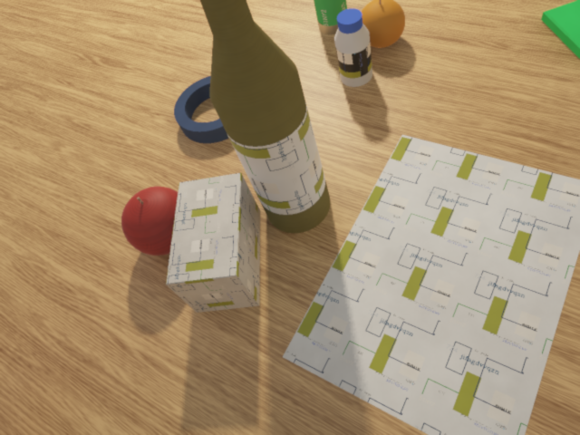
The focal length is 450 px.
Between the box at (216, 245) and the bottle at (352, 49), which is further from where the shot was taken?
The bottle.

Between the point at (225, 140) and the point at (455, 367), which is further from where the shot was taken?
The point at (225, 140).

Between the point at (546, 289) and the point at (62, 248), which is further from where the shot was taken?
The point at (62, 248).

Between the point at (293, 170) and the point at (114, 277), which is further from where the shot was taken?
The point at (114, 277).

Based on this photo, what's the distance between the bottle at (352, 49) and the box at (216, 245)?
30.4 centimetres.

How far apart are the point at (62, 248) and the point at (546, 289) in real space, point to point?
54.4 centimetres.

Less than 100 centimetres from the camera: is that where the point at (367, 271) is? Write 1 for yes and 0 for no.
1

